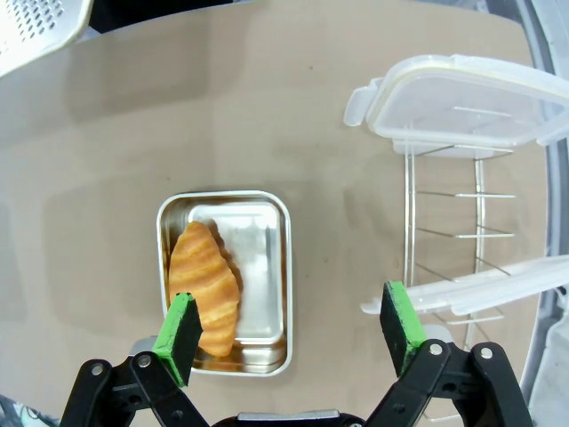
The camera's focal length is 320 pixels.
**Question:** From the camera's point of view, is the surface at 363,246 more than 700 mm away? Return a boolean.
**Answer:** false

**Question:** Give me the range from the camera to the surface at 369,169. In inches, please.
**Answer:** roughly 13.1 in

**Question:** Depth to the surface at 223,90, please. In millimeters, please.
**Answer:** roughly 331 mm

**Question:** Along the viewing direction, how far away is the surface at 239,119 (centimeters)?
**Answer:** roughly 33.4 cm

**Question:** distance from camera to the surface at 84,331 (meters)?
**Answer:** roughly 0.372 m

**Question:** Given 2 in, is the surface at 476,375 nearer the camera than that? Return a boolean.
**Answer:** false

